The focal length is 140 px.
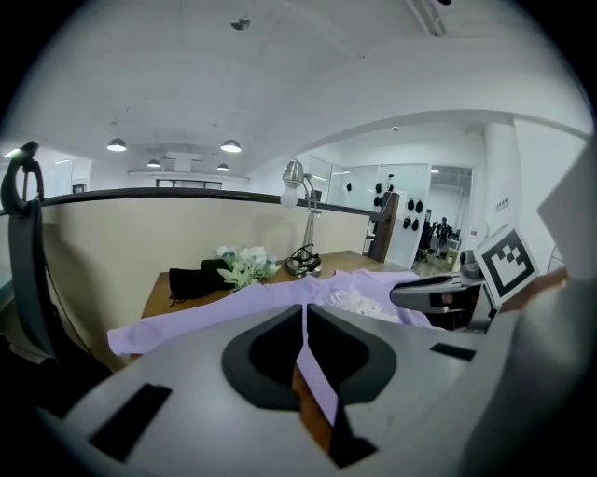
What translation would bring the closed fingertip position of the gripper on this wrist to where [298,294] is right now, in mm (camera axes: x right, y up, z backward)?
(-19, -113, -273)

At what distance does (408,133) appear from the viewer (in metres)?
2.362

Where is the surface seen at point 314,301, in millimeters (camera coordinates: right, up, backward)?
(36, -180, -369)

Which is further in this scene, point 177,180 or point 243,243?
point 177,180

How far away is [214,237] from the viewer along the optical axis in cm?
44.9

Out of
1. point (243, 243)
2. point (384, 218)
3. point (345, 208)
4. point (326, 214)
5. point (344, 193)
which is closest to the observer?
point (243, 243)

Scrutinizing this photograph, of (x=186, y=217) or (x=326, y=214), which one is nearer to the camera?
(x=186, y=217)

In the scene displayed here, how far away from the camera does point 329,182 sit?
157.63 inches

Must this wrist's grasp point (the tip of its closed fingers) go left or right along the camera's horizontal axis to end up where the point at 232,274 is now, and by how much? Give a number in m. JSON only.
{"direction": "left", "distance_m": 0.192}

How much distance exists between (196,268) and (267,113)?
3727mm

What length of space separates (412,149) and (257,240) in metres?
3.851

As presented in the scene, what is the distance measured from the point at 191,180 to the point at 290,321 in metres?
6.613

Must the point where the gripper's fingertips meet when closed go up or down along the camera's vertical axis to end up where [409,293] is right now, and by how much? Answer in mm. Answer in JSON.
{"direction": "down", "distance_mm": 22}

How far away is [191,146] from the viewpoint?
3565 millimetres

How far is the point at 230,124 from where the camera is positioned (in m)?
2.916

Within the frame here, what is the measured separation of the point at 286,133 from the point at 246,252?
3.469 m

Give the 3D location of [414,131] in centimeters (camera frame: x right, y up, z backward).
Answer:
(250.8, 234.5, -218.5)

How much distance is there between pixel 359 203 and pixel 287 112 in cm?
297.6

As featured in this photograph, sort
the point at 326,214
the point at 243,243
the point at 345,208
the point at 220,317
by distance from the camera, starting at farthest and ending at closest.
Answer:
the point at 345,208, the point at 326,214, the point at 243,243, the point at 220,317

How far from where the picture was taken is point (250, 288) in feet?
1.133

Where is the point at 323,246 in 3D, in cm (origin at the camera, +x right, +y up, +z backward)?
(11.8, -5.4, -77.1)

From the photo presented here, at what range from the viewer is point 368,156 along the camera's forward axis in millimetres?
3324

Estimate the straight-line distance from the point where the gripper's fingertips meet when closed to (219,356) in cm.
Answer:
7.9

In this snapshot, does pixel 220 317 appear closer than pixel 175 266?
Yes

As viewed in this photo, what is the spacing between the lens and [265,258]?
1.414 ft

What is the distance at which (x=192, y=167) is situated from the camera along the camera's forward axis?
434.8 centimetres

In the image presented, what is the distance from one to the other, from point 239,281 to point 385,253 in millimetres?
1621
